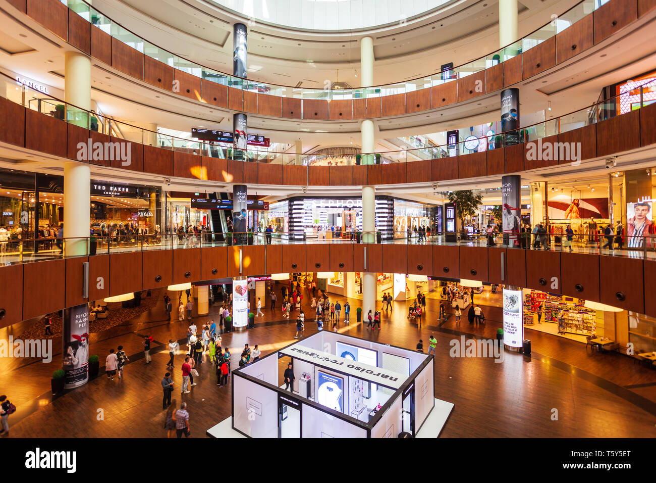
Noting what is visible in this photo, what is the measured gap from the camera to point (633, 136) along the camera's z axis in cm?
1025

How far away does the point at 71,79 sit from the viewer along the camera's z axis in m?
12.0

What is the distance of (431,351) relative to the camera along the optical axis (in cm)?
1580

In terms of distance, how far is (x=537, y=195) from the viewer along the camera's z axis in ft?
71.7

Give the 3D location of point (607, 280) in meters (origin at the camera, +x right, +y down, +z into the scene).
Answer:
(9.67, 1.35, 10.91)

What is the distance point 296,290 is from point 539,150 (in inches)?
745

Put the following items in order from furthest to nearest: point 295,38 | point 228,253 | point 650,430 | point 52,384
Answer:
point 295,38
point 228,253
point 52,384
point 650,430

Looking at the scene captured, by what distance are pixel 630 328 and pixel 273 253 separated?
18938 mm

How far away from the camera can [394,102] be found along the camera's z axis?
66.7ft

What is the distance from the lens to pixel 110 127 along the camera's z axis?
13.8 metres

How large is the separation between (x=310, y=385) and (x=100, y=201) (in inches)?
704

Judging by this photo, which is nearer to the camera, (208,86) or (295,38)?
(208,86)

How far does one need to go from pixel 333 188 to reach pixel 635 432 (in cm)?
1851

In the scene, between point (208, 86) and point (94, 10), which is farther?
point (208, 86)

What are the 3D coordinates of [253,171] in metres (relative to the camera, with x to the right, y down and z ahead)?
(-4.66, -4.34, 19.61)

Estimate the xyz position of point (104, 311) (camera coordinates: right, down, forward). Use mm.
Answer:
(-15936, 5024, 22516)

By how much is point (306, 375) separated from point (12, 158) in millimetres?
14453

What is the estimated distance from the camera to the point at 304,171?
814 inches

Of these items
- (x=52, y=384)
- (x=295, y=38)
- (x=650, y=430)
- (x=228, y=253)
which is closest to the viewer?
(x=650, y=430)

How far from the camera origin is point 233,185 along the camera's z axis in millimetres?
19797

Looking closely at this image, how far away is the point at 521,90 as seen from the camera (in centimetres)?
1611

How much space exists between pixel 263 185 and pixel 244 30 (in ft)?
33.6

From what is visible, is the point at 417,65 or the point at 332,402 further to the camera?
the point at 417,65
